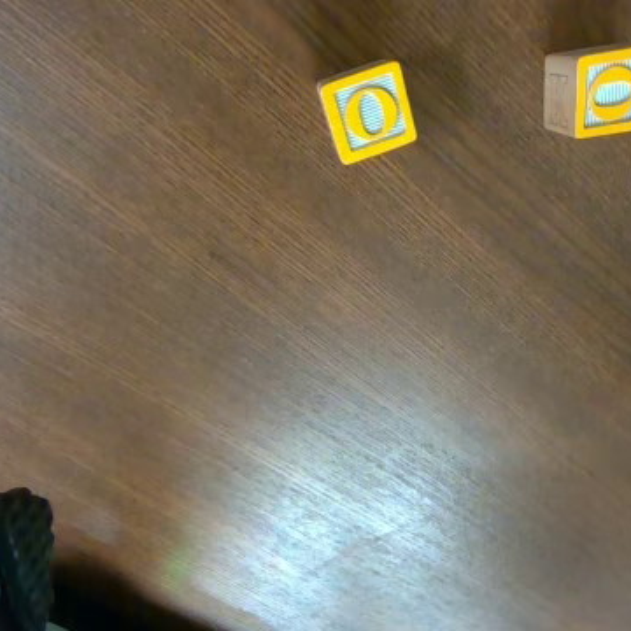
Query: How broad is the yellow cube near <367, 106>?
Result: 0.030 meters
